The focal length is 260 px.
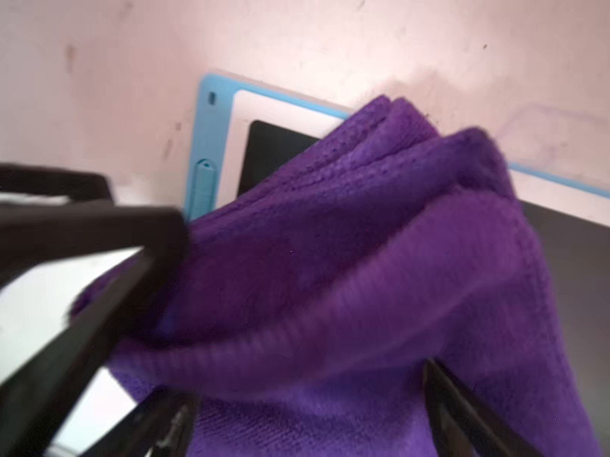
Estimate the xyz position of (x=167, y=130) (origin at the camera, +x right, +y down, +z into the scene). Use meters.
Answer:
(-0.061, -0.041, 0.119)

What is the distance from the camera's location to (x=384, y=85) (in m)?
0.10

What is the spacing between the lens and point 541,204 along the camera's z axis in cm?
9.8

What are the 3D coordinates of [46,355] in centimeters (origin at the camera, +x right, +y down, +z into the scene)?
(-6.4, 2.9, 6.7)

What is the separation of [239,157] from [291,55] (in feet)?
0.14

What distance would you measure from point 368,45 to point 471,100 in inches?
1.71

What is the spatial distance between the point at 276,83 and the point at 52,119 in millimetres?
110

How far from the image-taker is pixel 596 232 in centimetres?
9.7

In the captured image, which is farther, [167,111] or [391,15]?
[167,111]

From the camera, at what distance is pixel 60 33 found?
117 mm

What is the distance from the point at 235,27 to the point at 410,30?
0.221 feet

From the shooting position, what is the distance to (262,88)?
0.11m

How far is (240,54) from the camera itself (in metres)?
0.10

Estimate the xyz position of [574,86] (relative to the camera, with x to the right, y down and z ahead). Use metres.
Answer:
(0.098, -0.048, 0.088)

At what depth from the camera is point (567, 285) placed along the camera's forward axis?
102 mm

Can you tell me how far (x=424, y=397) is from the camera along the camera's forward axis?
97mm

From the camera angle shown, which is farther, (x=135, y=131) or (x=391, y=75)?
(x=135, y=131)

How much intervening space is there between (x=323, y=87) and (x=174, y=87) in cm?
6.5

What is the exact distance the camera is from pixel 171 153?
0.12m

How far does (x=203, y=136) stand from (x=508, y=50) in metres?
0.12
